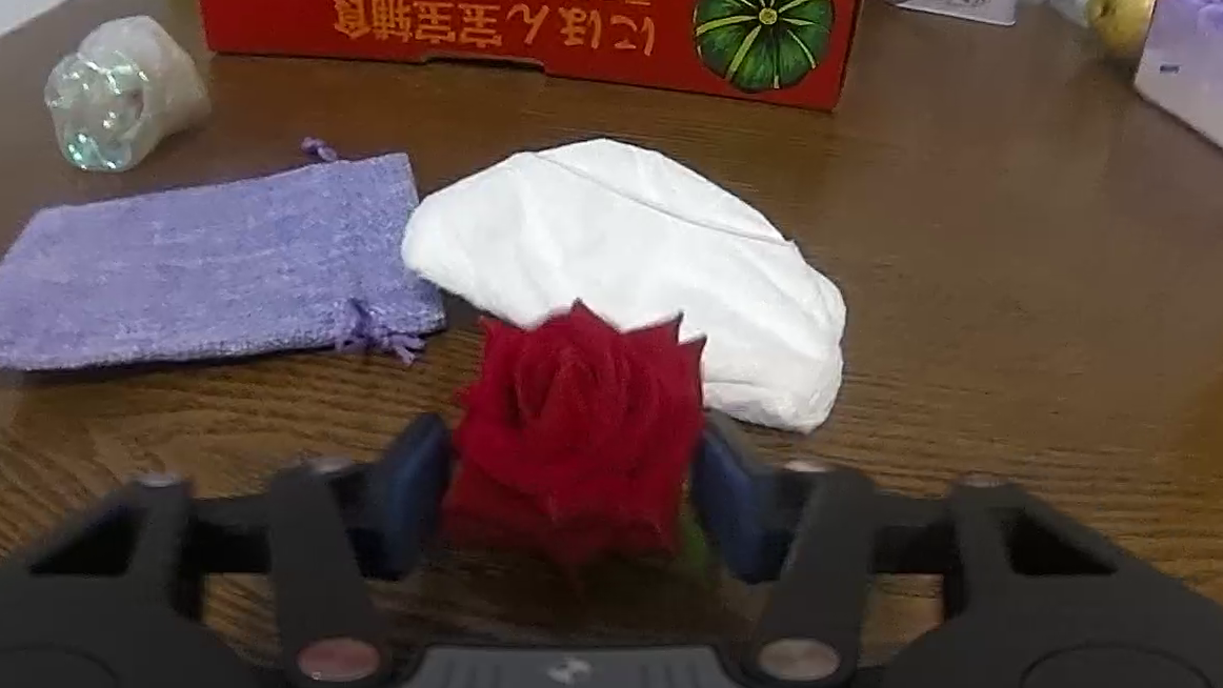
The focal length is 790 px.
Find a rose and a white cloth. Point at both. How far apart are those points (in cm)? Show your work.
Rose: pixel (579, 429), depth ~ 12.4 cm
White cloth: pixel (620, 229), depth ~ 19.9 cm
Offset across the image ~ 3.5 cm
Depth offset = 19.9 - 12.4 = 7.5 cm
Straight-line distance = sqrt(offset across the image**2 + depth offset**2) = sqrt(3.5**2 + 7.5**2) = 8.3 cm
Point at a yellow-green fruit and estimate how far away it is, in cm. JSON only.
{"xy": [1123, 6], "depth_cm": 39.7}
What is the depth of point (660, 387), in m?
0.13
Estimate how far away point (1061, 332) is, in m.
0.21
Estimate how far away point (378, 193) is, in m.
0.25
